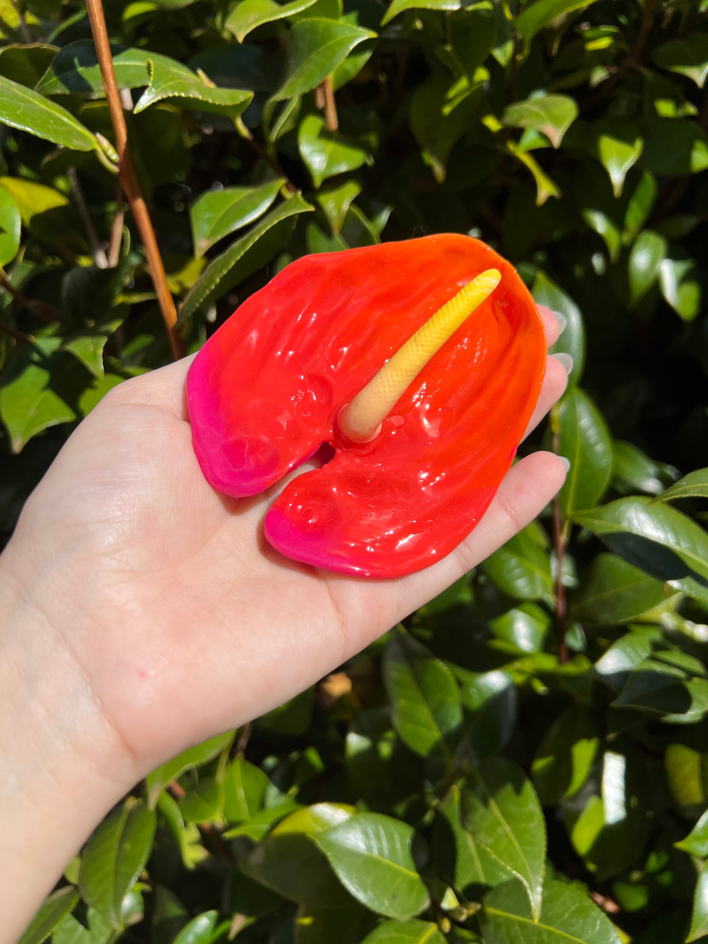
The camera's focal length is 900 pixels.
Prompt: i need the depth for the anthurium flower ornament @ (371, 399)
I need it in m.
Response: 0.212 m

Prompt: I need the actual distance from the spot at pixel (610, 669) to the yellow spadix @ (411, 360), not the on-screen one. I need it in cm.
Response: 8.7 cm

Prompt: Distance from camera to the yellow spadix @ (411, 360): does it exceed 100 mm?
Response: Yes

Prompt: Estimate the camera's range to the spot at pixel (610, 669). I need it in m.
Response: 0.213 m

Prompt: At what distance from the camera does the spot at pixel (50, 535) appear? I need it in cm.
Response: 19.7 cm

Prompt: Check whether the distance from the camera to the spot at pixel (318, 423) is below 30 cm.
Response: Yes

